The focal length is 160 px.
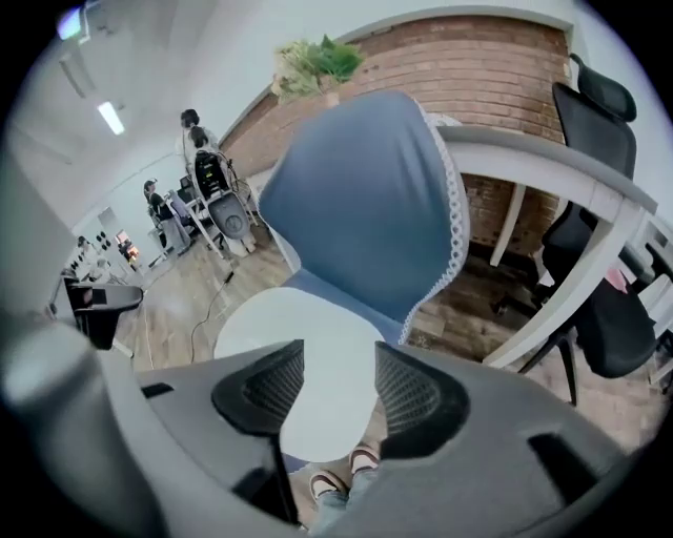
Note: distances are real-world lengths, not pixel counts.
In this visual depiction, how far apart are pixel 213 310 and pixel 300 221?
124.4cm

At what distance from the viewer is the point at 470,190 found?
2.407 feet

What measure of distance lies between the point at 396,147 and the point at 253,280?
136.4cm

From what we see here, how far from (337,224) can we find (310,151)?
6.23 inches

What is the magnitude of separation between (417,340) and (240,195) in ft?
5.955

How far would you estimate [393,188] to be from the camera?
0.186 m

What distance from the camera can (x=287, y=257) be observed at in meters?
0.904

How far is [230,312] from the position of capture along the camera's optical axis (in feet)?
3.339

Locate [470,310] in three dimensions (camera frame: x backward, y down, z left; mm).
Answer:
(-678, 241, -700)

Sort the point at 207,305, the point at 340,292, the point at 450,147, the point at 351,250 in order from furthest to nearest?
the point at 207,305 → the point at 340,292 → the point at 351,250 → the point at 450,147

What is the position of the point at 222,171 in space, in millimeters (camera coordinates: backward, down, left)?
(-1094, -814, 1004)

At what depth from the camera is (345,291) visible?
0.393 metres

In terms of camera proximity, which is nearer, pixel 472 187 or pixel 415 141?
pixel 415 141

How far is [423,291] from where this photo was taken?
22.1cm

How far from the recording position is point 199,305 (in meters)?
1.155

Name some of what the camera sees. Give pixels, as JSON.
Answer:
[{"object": "cushion", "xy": [306, 342]}]

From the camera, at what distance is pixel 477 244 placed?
2.868 ft

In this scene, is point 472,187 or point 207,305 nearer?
point 472,187
